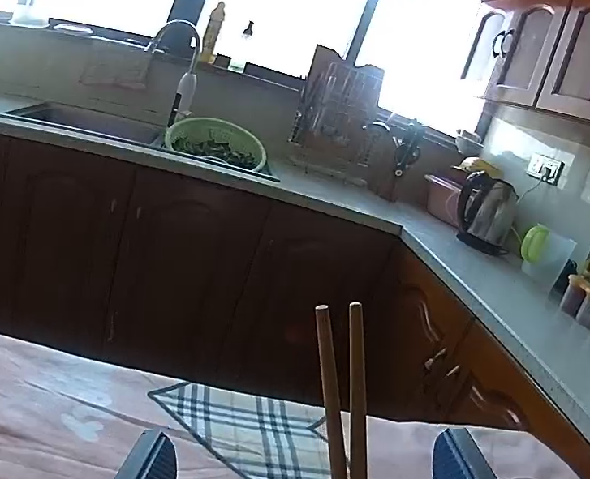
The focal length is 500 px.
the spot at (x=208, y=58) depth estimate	5.6 ft
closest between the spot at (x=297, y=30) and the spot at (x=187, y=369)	the spot at (x=187, y=369)
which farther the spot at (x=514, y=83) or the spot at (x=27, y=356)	the spot at (x=514, y=83)
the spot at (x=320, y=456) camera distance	1.4 ft
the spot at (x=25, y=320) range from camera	4.4 ft
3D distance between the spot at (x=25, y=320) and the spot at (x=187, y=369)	1.7 ft
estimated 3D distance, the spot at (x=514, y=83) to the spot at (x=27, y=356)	5.7 ft
